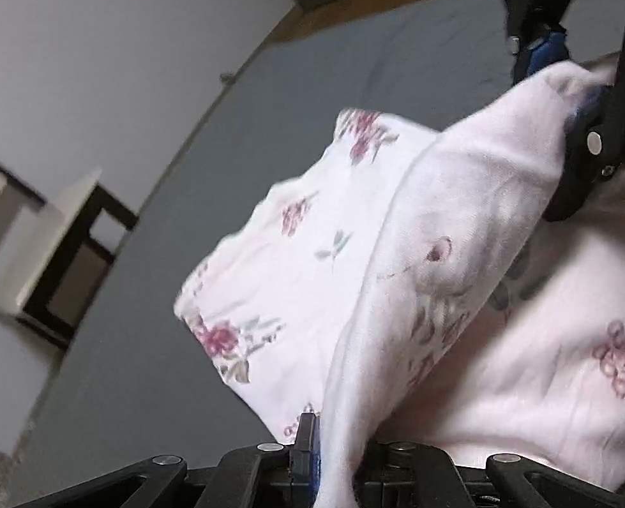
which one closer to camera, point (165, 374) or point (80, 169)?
Point (165, 374).
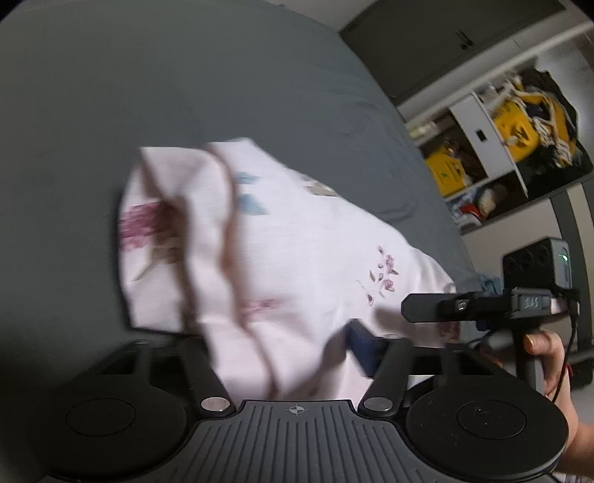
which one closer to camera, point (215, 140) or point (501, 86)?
Point (215, 140).
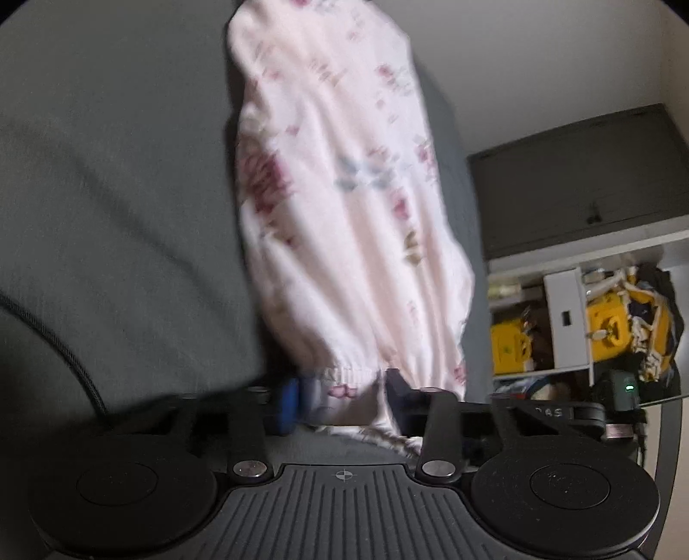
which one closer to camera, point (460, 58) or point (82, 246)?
Point (82, 246).
